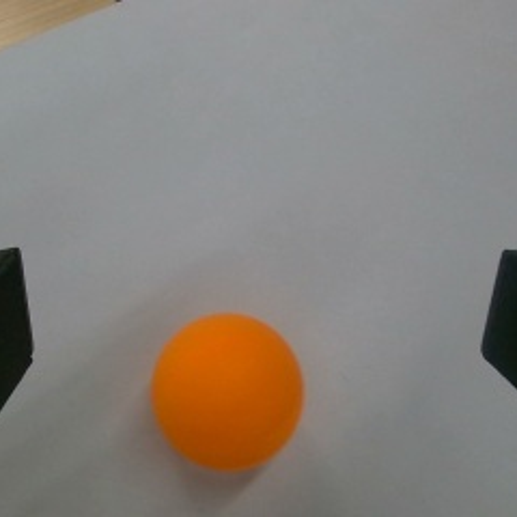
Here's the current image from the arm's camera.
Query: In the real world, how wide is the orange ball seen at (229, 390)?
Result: 4.0 centimetres
